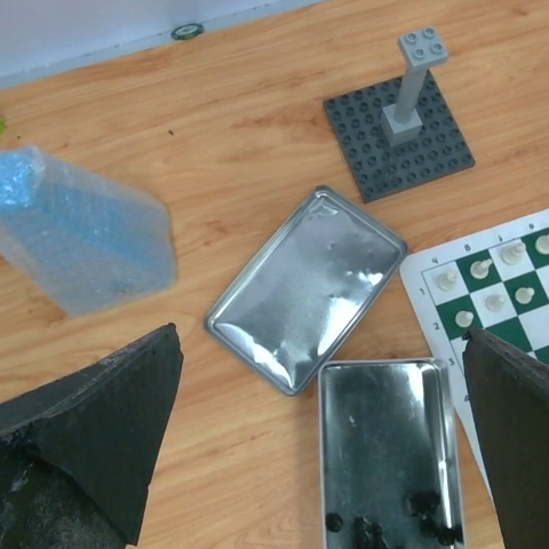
How far do I need to slide sideways to line up with the tin tray seen at (288, 309)?
left by 37 mm
Forward gap along the gripper's pointing direction between gripper tips and the tin tray seen at (288, 309)?
206 mm
